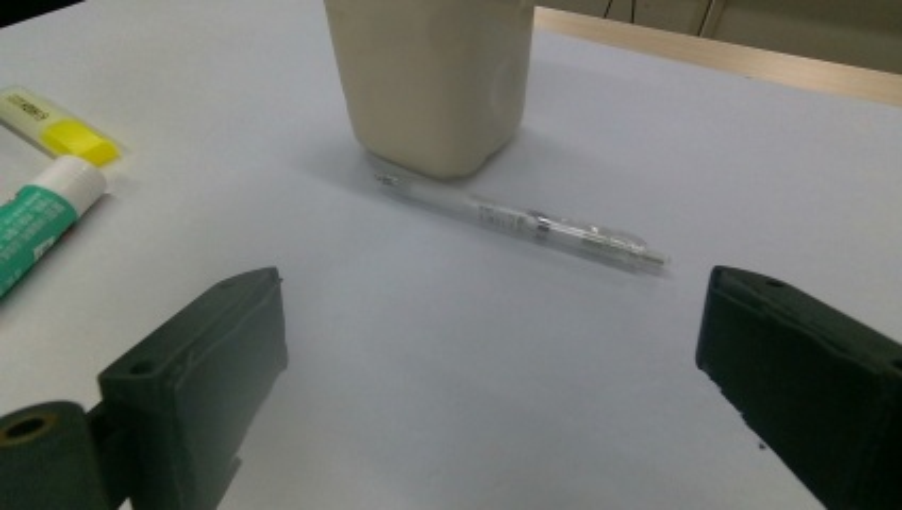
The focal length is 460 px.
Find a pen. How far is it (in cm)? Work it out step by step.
Pixel: (609, 245)
Edge pixels: (383, 186), (667, 260)
Apparent size = sqrt((667 - 383)**2 + (260 - 186)**2) = 293 px
Real size ~ 14.4 cm
Distance from the camera = focal length * real size / apparent size = 460 * 14.4 / 293 = 22.6 cm
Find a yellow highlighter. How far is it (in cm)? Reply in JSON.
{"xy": [45, 124], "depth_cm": 27.8}
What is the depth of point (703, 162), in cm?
25.5
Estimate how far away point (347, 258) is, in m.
0.214
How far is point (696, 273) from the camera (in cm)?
20.2
